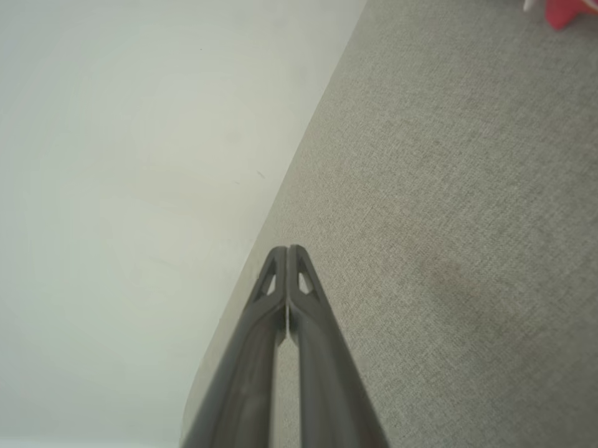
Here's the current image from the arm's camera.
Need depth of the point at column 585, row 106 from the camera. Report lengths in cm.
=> 12.6 centimeters
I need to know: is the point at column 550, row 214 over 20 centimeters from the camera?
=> no
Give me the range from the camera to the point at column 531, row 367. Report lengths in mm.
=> 110 millimeters
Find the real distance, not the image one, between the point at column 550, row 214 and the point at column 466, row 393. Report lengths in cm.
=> 8.4 centimeters
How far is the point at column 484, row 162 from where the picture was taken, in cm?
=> 15.9 centimeters
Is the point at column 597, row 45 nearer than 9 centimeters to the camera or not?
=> no
